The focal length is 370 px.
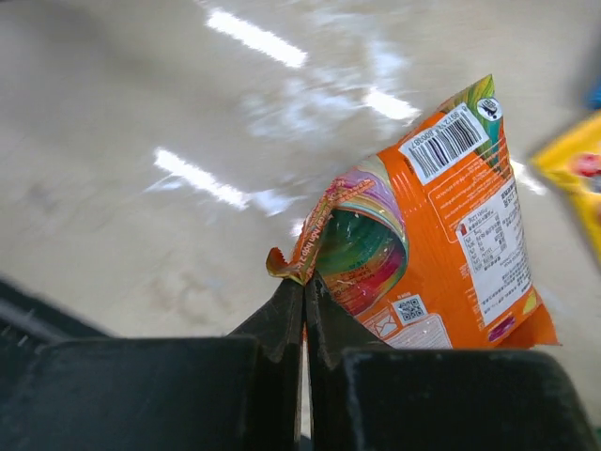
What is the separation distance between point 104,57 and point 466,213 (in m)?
0.223

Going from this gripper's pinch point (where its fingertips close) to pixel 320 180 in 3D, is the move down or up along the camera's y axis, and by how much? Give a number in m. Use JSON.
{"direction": "up", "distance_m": 0.048}

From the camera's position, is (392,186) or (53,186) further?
(53,186)

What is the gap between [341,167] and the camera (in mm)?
216

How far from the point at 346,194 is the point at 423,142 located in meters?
0.038

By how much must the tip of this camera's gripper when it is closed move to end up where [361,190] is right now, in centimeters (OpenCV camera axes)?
(2.1, -3.3, -1.2)

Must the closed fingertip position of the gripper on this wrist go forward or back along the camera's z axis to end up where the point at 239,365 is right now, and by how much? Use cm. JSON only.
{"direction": "back", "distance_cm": 11.5}

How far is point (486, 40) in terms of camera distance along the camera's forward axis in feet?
0.626

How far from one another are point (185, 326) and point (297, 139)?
147mm

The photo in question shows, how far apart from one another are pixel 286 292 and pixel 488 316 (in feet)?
0.367

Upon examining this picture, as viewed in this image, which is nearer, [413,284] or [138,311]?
[413,284]

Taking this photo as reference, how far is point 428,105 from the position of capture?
0.662 ft

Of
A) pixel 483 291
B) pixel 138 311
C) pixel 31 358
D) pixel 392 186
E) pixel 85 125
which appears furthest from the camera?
pixel 31 358

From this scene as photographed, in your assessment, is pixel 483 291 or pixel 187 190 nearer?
pixel 483 291

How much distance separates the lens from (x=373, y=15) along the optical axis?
19.6cm

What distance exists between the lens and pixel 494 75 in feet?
0.636

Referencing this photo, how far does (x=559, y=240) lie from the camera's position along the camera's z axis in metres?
0.207

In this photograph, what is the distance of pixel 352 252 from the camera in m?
0.149

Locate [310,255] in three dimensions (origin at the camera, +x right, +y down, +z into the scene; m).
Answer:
(0.001, 0.008, 0.128)

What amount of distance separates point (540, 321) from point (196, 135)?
0.221 m

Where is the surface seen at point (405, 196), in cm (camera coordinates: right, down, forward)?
(3.8, -1.3, 14.3)

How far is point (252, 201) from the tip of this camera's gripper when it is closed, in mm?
92

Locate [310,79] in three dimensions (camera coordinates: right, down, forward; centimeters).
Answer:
(0.1, -8.6, 20.7)

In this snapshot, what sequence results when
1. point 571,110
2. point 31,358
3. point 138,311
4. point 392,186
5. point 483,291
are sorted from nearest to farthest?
point 392,186 < point 483,291 < point 571,110 < point 138,311 < point 31,358

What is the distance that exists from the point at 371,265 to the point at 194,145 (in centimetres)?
13.7

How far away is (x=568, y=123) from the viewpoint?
7.63 inches

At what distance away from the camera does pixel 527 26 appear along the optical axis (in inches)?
7.36
